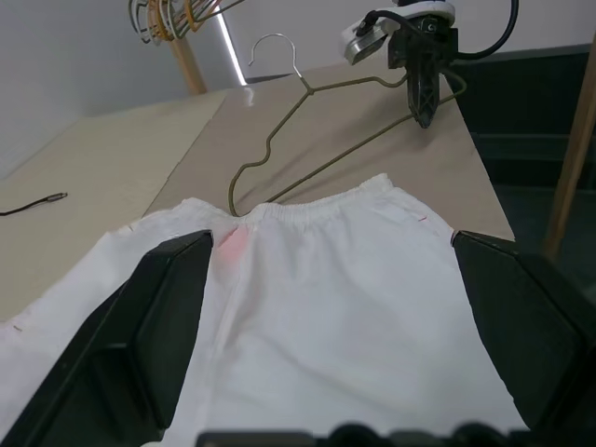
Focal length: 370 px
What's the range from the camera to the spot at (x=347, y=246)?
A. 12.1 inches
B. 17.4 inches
A.
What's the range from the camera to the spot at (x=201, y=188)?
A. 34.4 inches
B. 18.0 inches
B.
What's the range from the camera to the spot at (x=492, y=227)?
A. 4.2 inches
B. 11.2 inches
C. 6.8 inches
B.
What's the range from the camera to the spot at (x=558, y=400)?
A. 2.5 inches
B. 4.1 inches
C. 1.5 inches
A.
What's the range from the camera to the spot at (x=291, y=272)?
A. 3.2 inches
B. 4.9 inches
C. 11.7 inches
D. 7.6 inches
C.
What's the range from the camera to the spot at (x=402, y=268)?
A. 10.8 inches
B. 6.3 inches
A.
